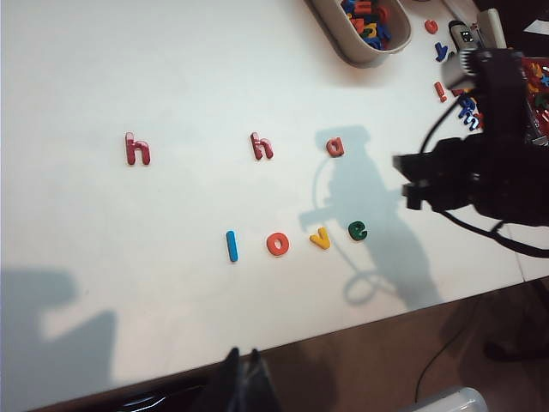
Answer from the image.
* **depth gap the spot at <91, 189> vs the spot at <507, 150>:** 72 mm
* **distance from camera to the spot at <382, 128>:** 535 mm
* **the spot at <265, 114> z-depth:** 461 mm
